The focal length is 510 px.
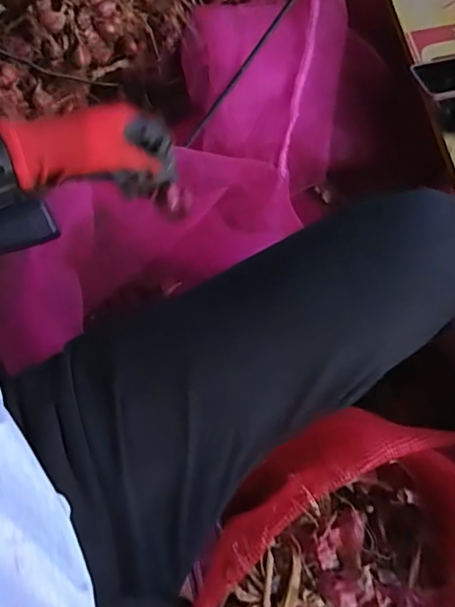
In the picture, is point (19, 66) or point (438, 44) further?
point (19, 66)

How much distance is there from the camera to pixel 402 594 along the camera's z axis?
1.634 ft

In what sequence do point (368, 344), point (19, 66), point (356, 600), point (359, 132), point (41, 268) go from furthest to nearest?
point (19, 66) → point (359, 132) → point (41, 268) → point (356, 600) → point (368, 344)

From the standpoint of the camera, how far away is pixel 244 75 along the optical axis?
0.778 m

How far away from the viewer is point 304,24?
31.51 inches

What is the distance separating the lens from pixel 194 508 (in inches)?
16.18

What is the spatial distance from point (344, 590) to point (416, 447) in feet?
0.452

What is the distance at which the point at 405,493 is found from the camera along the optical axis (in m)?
0.523

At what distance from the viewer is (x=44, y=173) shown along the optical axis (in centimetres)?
38.2

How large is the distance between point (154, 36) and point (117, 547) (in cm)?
83.2

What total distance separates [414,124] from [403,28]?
0.183m

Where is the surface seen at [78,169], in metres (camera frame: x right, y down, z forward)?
(-0.117, -0.106, 0.391)

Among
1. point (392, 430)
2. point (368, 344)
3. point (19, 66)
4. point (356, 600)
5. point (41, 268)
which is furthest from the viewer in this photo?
point (19, 66)

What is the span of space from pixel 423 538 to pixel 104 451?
1.126 feet

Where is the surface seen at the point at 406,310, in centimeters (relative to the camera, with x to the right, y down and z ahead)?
(12.0, 0.3, 35.0)

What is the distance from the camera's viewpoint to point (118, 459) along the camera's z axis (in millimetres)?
359

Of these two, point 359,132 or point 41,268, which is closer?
point 41,268

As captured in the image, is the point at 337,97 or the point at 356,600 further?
the point at 337,97

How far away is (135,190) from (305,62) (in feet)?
1.641

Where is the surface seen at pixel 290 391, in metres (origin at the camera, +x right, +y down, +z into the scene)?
(0.043, 0.060, 0.368)

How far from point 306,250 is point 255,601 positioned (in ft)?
1.053

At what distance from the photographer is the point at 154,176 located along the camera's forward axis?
433 mm

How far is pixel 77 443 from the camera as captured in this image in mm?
360
